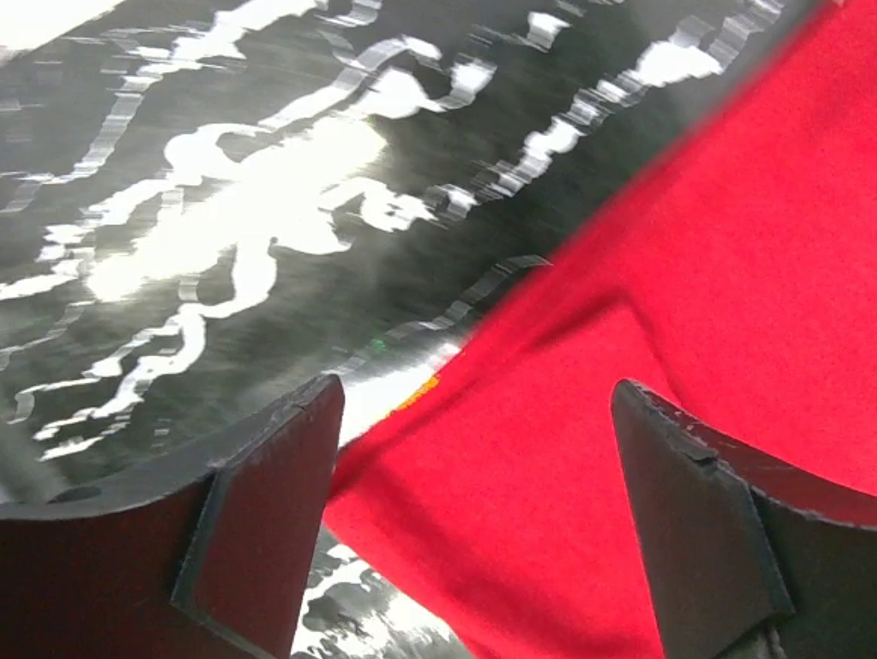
The red cloth seen at column 724, row 257 within 230 millimeters of the fingers' ends? Reply YES or NO. YES
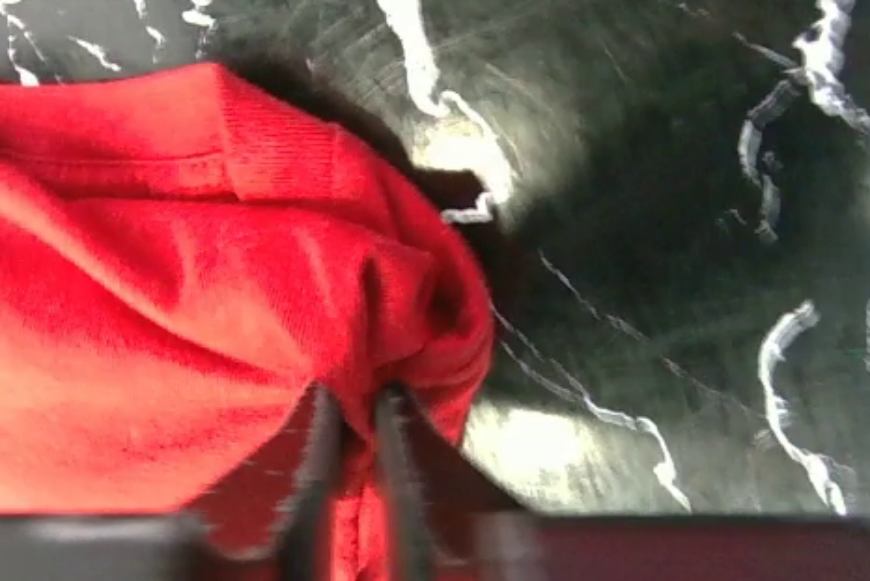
The dark red t-shirt seen at column 79, row 307 within 42 millimeters of the fingers' ends? Reply YES or NO. NO
